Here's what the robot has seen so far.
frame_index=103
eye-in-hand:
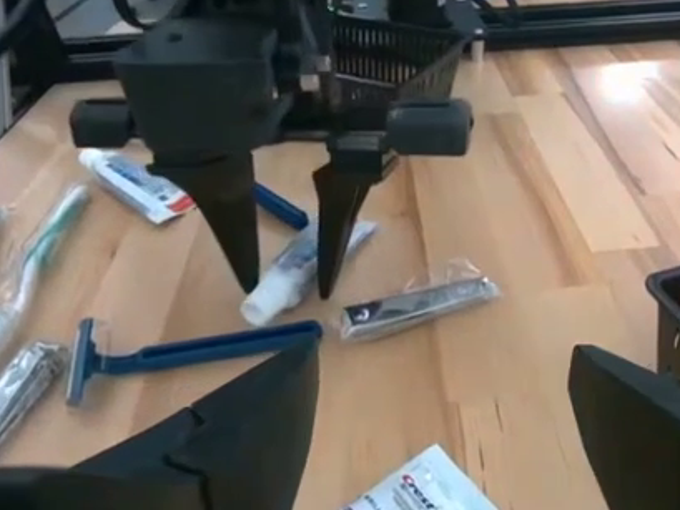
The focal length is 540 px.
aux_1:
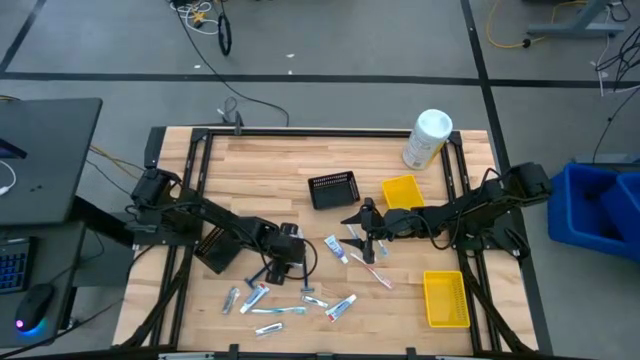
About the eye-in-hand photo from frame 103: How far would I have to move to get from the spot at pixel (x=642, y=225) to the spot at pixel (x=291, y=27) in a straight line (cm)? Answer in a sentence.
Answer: In the real scene, the spot at pixel (x=642, y=225) and the spot at pixel (x=291, y=27) are separated by 22.7 centimetres, point to point.
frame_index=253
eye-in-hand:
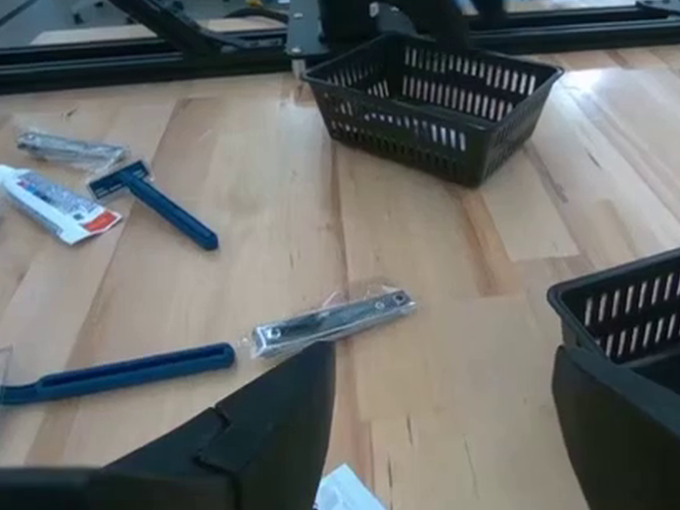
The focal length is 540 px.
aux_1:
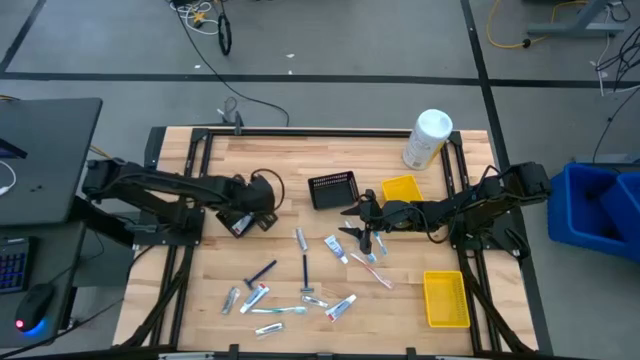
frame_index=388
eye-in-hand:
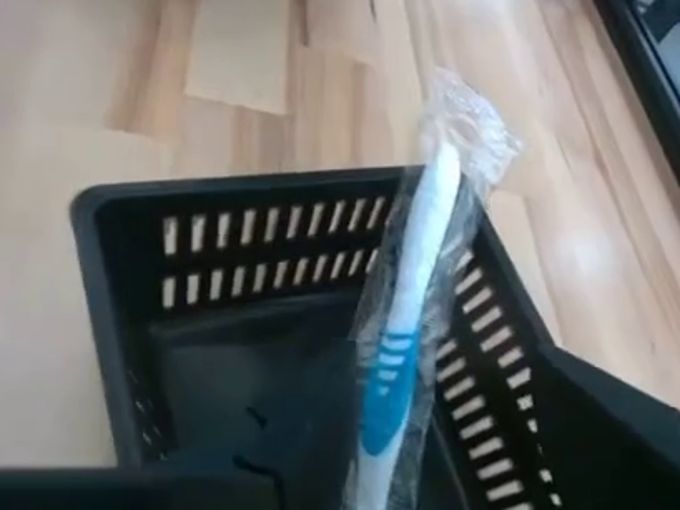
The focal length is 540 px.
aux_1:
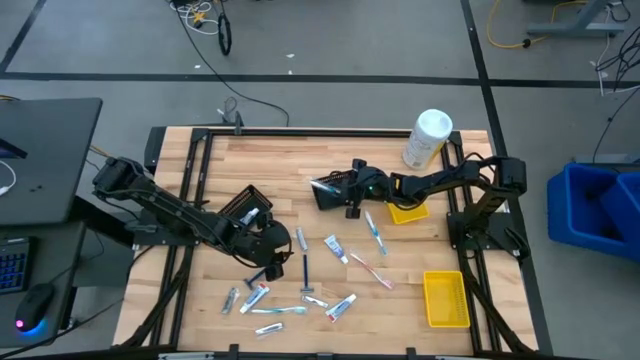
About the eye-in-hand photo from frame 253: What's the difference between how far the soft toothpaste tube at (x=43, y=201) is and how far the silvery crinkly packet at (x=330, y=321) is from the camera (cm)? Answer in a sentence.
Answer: Along the optical axis, the soft toothpaste tube at (x=43, y=201) is offset behind the silvery crinkly packet at (x=330, y=321) by 10.2 centimetres.
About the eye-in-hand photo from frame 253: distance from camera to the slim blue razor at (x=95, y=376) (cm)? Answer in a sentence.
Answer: Looking through the camera, the slim blue razor at (x=95, y=376) is about 25.8 centimetres away.
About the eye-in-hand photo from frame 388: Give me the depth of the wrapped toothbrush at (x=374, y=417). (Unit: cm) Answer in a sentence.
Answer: Along the camera's viewing axis, the wrapped toothbrush at (x=374, y=417) is 13.8 centimetres out.
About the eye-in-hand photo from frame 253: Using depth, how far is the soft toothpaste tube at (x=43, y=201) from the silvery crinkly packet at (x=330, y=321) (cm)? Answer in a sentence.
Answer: The actual distance between the soft toothpaste tube at (x=43, y=201) and the silvery crinkly packet at (x=330, y=321) is close to 21.8 centimetres.
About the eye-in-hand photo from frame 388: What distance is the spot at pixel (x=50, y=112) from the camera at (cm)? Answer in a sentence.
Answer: The spot at pixel (x=50, y=112) is at a depth of 20.3 centimetres.
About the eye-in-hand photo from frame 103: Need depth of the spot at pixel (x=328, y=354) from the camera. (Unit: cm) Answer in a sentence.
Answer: The spot at pixel (x=328, y=354) is at a depth of 25.9 centimetres.
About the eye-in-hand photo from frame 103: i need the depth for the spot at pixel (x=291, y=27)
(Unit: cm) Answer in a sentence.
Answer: The camera is separated from the spot at pixel (x=291, y=27) by 21.0 centimetres.
